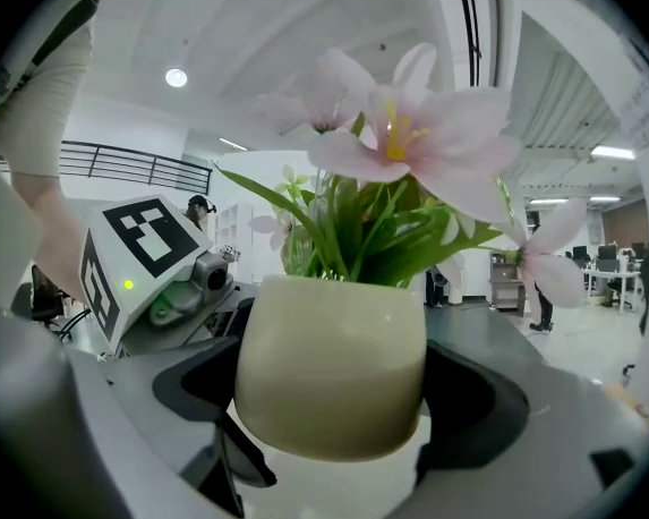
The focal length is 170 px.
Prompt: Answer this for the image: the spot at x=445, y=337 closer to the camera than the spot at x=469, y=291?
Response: Yes.

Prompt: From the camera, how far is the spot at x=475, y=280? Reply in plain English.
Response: Approximately 2.78 metres.

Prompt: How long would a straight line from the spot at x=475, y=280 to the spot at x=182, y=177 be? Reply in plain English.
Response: Just about 7.06 metres.

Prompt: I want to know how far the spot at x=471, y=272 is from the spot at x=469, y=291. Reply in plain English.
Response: roughly 0.40 metres

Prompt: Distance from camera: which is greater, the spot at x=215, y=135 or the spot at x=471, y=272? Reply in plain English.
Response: The farther one is the spot at x=215, y=135.

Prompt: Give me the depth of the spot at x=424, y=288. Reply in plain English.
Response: About 3.01 metres from the camera.

